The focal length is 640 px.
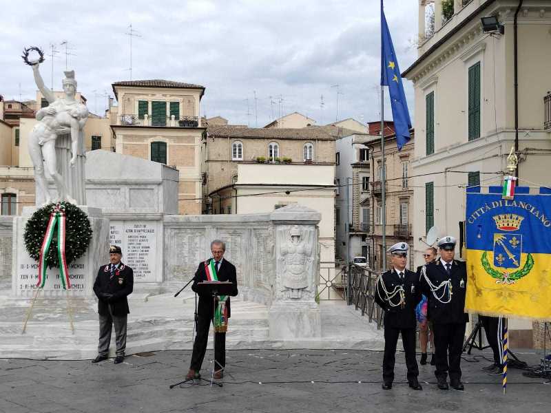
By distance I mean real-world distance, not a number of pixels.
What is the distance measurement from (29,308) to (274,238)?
13.2 ft

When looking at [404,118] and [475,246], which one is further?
[404,118]

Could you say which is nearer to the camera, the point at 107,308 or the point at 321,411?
the point at 321,411

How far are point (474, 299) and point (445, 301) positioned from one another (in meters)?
0.61

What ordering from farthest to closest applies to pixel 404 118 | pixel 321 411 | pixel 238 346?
pixel 404 118, pixel 238 346, pixel 321 411

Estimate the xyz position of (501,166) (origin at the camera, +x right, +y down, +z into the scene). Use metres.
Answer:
(5.96, -1.05, 16.94)

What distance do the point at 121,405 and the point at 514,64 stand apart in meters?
13.7

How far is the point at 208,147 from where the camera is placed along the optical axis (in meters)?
53.2

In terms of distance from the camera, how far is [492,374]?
332 inches

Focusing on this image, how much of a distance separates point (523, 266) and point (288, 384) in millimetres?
3267

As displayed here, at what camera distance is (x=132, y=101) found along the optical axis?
4766cm

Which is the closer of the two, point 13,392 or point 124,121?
point 13,392

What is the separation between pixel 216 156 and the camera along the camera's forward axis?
53.1 metres

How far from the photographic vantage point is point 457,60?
65.9 feet

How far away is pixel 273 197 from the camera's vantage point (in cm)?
4512

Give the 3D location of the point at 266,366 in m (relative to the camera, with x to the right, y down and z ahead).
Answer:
(-0.13, 2.19, 8.77)

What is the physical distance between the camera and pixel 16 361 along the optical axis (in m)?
9.02

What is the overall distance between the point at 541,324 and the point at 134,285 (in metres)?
8.58

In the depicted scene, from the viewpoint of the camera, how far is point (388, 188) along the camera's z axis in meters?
47.6

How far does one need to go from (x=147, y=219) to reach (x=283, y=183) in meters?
31.5

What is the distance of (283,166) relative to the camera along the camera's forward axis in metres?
45.2

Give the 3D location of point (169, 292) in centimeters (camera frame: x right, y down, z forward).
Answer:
(-228, 186, 1377)

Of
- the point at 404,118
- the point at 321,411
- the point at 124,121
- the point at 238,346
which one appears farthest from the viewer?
the point at 124,121
